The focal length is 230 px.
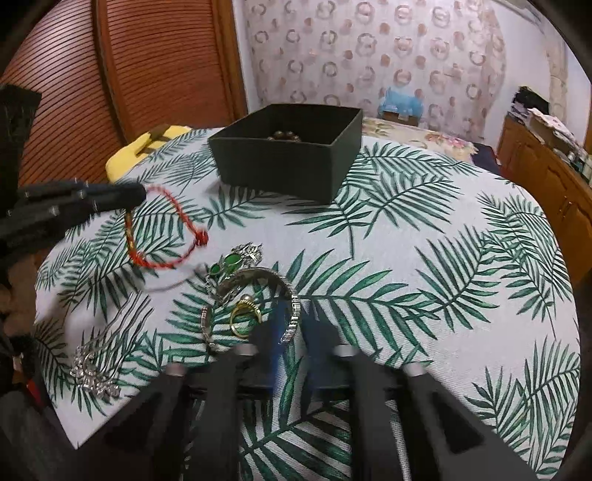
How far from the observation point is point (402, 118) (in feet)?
4.729

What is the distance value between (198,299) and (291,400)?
91mm

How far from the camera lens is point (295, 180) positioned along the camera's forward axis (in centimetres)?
19.1

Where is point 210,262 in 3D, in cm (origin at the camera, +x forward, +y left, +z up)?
(16.6, 6.4, -1.0)

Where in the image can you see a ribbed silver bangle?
[258,285]

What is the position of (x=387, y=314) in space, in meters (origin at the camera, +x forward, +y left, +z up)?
(0.127, -0.057, -0.039)

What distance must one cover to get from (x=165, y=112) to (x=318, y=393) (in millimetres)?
1145

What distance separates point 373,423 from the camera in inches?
1.77

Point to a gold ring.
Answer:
(245, 316)

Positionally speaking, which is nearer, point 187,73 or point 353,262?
point 353,262

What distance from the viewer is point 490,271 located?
0.133 meters

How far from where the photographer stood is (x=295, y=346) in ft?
0.397

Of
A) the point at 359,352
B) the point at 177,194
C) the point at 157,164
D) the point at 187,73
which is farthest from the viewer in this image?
the point at 187,73

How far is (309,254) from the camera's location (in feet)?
0.536

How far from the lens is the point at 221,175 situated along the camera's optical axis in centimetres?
23.0

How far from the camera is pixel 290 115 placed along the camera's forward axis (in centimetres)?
26.3

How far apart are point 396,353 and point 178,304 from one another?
0.146 metres

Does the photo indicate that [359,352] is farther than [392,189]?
No

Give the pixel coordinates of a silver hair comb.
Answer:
(99, 355)

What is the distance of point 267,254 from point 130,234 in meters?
0.106
